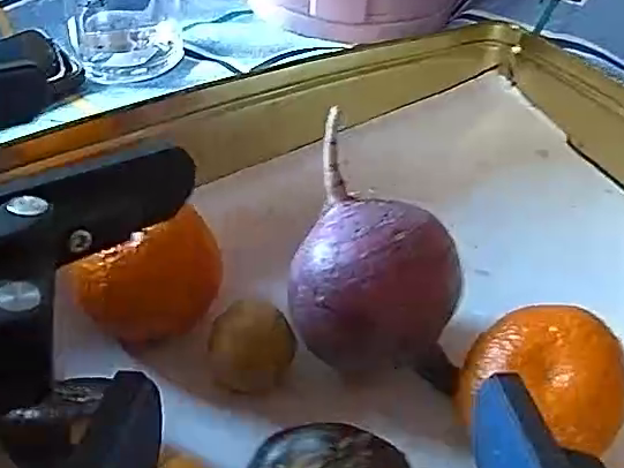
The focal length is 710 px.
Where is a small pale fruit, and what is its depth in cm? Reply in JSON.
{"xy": [249, 339], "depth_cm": 19.5}
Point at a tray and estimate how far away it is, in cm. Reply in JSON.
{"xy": [564, 183], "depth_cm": 29.0}
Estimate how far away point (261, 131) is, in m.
0.281
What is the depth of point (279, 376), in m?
0.198
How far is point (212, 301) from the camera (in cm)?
21.6
